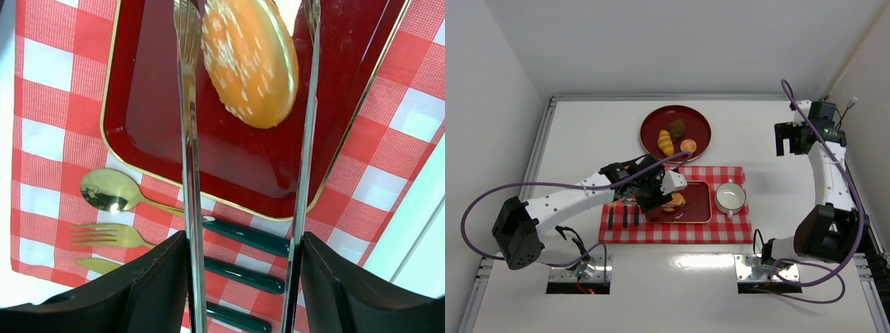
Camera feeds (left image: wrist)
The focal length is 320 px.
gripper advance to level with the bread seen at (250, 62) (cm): 10
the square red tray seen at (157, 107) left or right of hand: left
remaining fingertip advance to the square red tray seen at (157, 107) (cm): 12
